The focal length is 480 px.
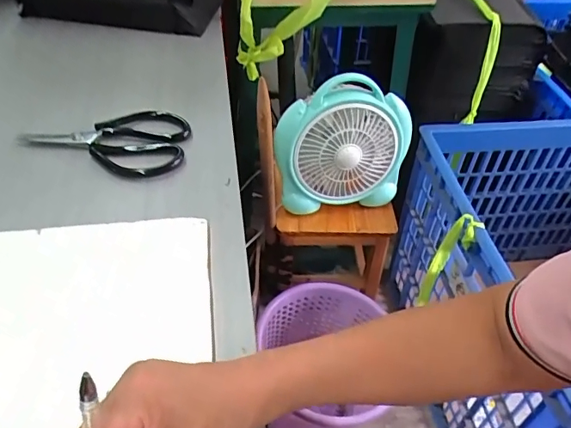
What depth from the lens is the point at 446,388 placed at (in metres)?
0.357

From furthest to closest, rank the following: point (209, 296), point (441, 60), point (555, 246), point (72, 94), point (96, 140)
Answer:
point (555, 246) → point (441, 60) → point (72, 94) → point (96, 140) → point (209, 296)

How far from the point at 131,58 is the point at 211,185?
24.9cm

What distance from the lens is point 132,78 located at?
0.623m

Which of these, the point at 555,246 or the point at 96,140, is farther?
the point at 555,246

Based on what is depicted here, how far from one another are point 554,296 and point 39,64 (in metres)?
0.711

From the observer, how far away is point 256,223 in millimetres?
1300

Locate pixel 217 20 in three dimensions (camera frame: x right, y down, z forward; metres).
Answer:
(-0.108, -0.306, 0.764)

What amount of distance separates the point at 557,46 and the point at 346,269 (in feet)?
2.541

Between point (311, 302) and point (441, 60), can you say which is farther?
point (441, 60)

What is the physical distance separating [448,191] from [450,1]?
46.4 centimetres

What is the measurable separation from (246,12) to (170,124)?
31.7 centimetres

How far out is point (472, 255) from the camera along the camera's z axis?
2.694ft

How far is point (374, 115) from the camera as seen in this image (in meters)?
0.811

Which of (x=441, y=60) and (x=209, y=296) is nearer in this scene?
(x=209, y=296)

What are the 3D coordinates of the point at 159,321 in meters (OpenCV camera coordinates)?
(-0.101, 0.085, 0.386)

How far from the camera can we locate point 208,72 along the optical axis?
2.165ft

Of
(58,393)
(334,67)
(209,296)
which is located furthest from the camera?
(334,67)

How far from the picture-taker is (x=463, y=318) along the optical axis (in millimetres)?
376

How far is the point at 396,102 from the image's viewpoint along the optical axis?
817 millimetres

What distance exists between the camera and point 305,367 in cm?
32.1

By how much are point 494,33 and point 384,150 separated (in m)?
0.423

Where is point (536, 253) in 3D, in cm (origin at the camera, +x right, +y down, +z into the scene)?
(68.8, 10.7, 132.9)
